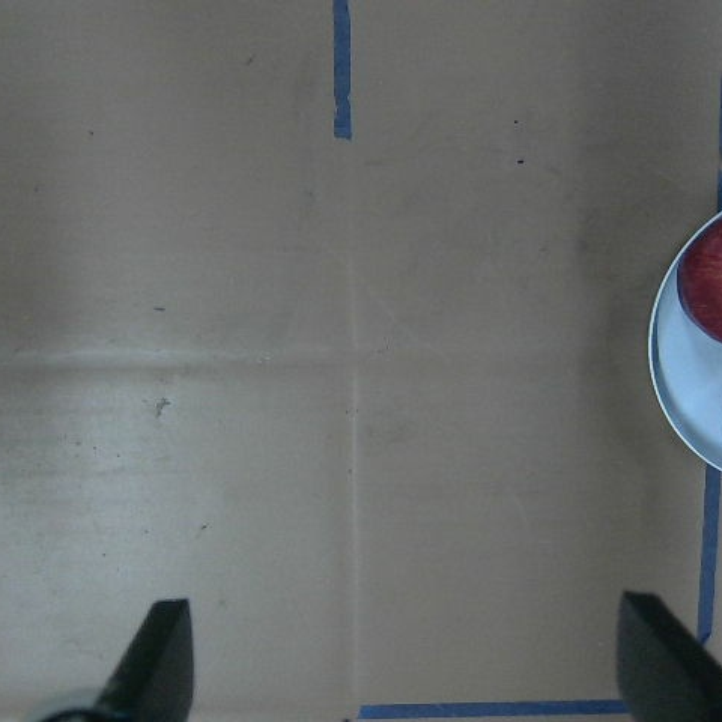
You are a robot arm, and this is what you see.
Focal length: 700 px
**For alignment with the plate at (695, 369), would you move the gripper left or right?**
right

**On the wrist camera, does the arm need to shift up or down to be pointed dead at the plate?**
up

**depth from camera for the plate
I need it in inches.**
17.0 in

